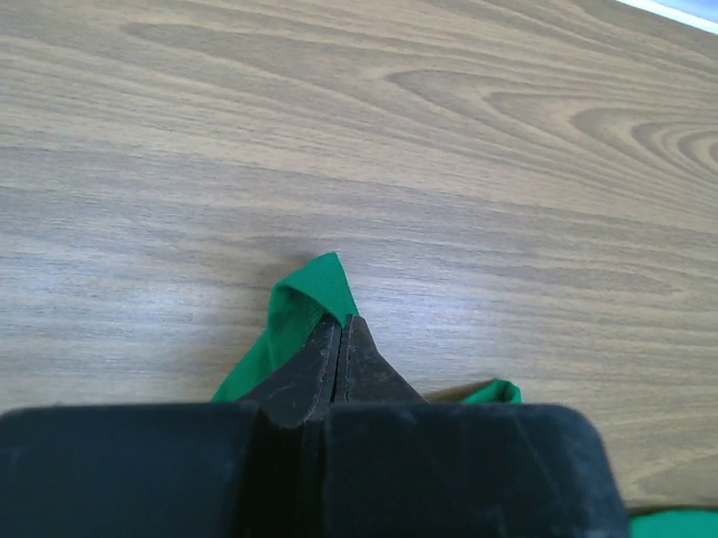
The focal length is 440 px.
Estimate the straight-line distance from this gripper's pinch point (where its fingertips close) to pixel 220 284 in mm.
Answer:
49

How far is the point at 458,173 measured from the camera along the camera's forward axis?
187 mm

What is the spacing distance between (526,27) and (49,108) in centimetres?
19.6

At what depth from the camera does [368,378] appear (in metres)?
0.090

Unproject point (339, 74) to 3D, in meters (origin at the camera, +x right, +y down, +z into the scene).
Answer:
(-0.009, -0.080, 0.174)

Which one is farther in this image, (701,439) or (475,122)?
(701,439)

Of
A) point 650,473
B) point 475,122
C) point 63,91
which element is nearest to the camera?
point 63,91

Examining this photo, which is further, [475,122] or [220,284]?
[475,122]

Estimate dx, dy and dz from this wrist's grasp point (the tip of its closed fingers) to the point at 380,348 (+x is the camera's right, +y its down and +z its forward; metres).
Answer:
(0.013, 0.013, 0.027)

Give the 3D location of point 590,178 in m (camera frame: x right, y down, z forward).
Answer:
(0.108, -0.046, 0.205)

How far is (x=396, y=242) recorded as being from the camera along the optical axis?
0.179m

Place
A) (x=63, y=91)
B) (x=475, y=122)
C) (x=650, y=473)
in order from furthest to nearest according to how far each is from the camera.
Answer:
1. (x=650, y=473)
2. (x=475, y=122)
3. (x=63, y=91)

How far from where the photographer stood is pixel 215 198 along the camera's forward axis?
0.529 feet

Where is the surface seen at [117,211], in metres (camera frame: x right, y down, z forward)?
(-0.086, -0.022, 0.152)

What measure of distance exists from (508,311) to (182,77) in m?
0.160

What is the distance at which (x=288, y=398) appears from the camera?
0.260 feet

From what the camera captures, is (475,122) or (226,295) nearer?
(226,295)

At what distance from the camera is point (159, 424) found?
0.034 meters

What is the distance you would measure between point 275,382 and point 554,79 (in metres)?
0.192

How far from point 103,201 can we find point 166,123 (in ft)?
0.116

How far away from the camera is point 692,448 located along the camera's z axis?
21.8 centimetres

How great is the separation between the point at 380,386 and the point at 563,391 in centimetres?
14.7

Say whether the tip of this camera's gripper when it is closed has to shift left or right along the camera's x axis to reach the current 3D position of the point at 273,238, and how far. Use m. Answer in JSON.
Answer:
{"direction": "left", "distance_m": 0.028}

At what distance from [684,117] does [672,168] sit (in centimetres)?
2.8

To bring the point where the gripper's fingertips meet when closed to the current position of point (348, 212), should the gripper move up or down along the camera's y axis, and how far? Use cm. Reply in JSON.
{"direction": "up", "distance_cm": 4.1}

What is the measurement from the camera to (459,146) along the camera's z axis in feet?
0.616

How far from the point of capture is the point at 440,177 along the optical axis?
0.607 feet
